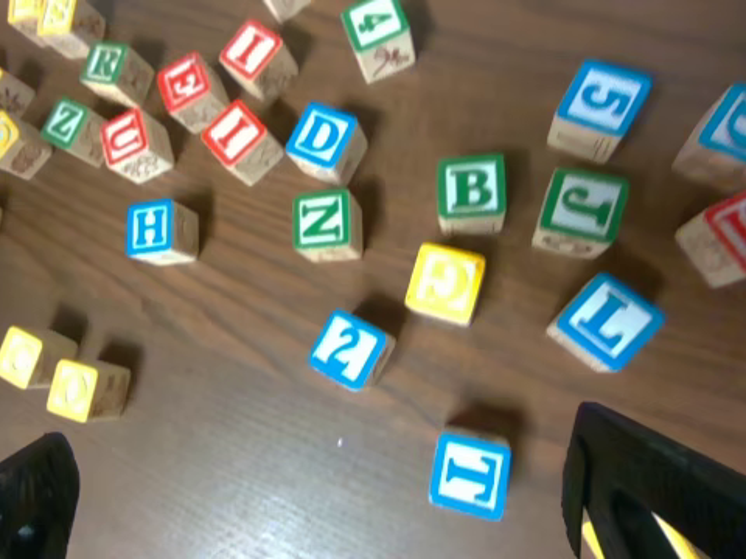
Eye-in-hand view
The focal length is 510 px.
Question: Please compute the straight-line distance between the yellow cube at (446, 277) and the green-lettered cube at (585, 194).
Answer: 6.8 cm

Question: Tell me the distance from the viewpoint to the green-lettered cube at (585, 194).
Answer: 21.7 cm

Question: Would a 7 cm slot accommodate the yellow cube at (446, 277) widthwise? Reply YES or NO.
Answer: YES

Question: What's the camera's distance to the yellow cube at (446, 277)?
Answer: 22.9 cm

